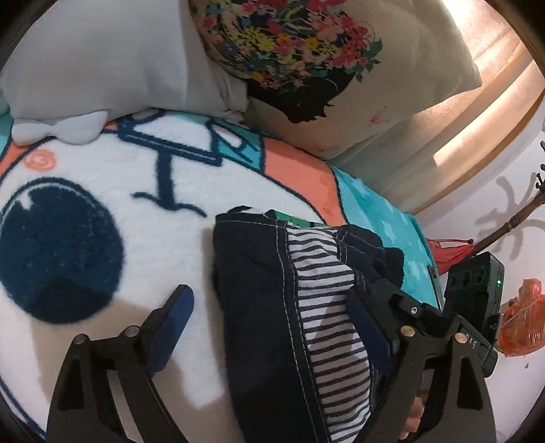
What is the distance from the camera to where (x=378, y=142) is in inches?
13.54

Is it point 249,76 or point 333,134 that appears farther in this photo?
point 333,134

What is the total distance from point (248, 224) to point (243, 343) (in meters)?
0.07

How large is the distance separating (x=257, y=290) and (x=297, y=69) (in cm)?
18.3

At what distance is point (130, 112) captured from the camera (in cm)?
13.6

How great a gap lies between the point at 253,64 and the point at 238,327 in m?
0.21

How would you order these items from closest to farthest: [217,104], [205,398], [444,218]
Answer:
[205,398] < [217,104] < [444,218]

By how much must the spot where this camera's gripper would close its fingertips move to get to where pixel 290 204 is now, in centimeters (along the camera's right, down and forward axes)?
(2.0, -5.9, 7.8)

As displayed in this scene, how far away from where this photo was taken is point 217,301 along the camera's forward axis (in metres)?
0.12

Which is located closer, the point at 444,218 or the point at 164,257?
the point at 164,257

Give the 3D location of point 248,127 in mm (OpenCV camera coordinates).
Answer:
(-28, -128, 242)

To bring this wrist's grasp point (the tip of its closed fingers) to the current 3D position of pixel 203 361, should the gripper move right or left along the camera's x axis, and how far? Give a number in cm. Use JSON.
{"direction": "left", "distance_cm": 3.6}

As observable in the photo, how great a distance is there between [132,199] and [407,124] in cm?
44.3

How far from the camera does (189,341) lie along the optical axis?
3.77 inches

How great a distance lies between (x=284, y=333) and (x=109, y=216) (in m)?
0.12

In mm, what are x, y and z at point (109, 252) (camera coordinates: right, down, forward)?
(-92, 14, 93)

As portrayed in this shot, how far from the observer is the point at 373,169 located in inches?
16.25

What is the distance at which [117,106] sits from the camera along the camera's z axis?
117 mm

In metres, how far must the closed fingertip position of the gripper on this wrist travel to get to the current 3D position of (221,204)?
0.07

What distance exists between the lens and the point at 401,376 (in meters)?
0.04

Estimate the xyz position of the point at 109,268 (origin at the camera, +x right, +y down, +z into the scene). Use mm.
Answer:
(-89, 22, 90)

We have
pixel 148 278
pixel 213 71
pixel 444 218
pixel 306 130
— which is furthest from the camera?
pixel 444 218

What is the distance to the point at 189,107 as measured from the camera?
0.17 metres

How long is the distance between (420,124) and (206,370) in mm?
482

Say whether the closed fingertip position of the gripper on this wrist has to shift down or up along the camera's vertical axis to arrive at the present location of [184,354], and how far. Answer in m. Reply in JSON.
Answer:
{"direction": "down", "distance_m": 0.032}

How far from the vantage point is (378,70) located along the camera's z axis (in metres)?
0.14

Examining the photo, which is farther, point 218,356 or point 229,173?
point 229,173
